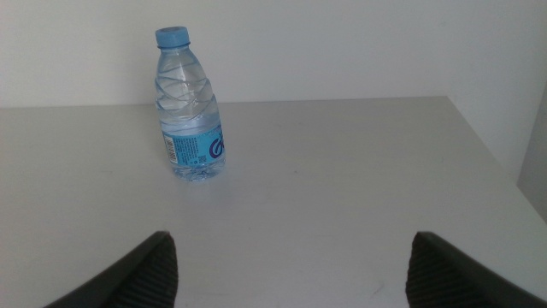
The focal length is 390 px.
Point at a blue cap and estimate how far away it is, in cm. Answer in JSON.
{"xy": [172, 37], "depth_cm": 36.6}
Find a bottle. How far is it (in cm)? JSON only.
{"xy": [186, 107], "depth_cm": 38.7}
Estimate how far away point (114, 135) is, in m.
0.58
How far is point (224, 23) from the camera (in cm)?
59.1
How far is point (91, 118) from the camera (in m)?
0.65
